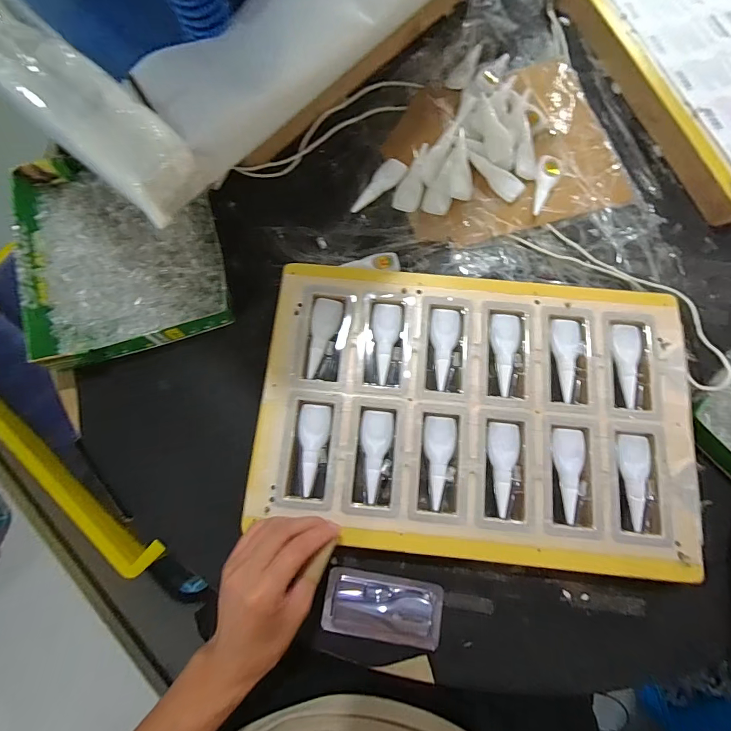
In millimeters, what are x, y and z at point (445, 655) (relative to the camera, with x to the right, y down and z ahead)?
(77, 276, 381)

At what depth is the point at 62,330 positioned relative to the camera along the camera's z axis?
45.1 cm

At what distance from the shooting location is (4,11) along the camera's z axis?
34.8cm

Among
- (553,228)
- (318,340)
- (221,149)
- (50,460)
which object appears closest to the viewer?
(221,149)

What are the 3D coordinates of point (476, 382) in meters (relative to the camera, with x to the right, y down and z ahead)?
(0.110, 0.017, 0.398)

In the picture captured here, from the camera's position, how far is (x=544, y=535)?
1.191 ft

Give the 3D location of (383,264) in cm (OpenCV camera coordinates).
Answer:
(2.1, -11.7, 46.0)

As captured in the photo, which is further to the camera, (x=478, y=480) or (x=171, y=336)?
(x=171, y=336)

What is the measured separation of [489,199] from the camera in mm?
476

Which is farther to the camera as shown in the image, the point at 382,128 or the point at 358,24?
the point at 382,128

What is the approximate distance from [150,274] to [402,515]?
1.247 feet

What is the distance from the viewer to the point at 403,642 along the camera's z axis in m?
0.36

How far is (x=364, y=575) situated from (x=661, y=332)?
0.39 m

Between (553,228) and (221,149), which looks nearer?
(221,149)

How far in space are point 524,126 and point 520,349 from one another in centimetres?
28.8

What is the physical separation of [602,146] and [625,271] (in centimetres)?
17.2

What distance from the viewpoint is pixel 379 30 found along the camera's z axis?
37.2cm

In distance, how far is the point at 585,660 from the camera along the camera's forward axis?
37.4 centimetres

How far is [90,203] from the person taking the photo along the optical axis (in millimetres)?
477

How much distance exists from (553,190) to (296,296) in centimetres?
33.5

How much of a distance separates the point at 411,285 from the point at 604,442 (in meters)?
0.24

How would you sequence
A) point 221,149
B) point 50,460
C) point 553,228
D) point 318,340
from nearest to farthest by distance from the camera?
point 221,149, point 318,340, point 553,228, point 50,460

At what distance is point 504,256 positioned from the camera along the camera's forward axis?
0.47 meters
